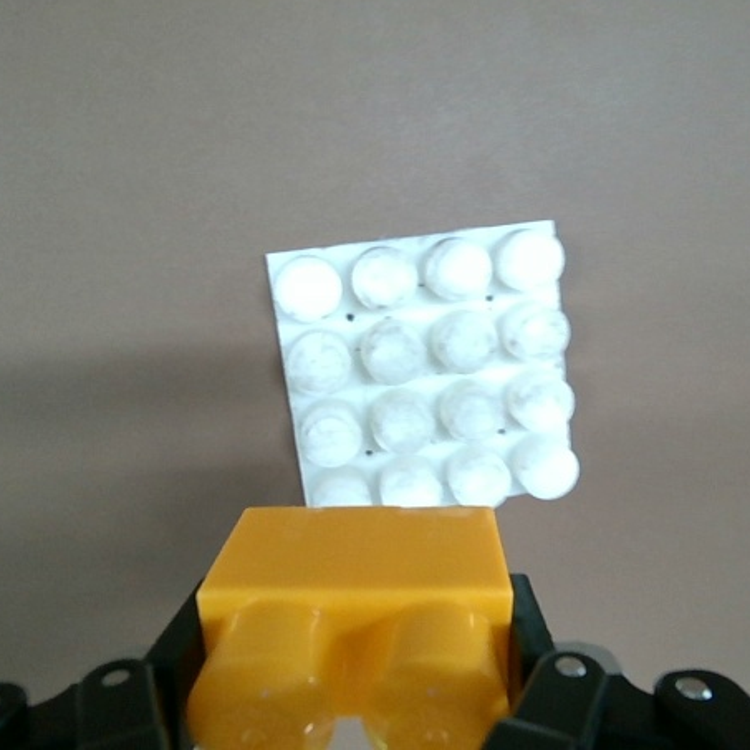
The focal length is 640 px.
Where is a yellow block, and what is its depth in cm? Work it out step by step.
Pixel: (370, 613)
Edges: (202, 628), (509, 628)
Span in the image = 509 − 202 = 307 px
Actual span ≈ 6.2 cm
Depth = focal length × actual span / span in the image = 640 × 6.2 / 307 = 12.9 cm
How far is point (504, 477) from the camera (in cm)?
29.5
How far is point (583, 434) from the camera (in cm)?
31.5
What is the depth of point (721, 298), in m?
0.311
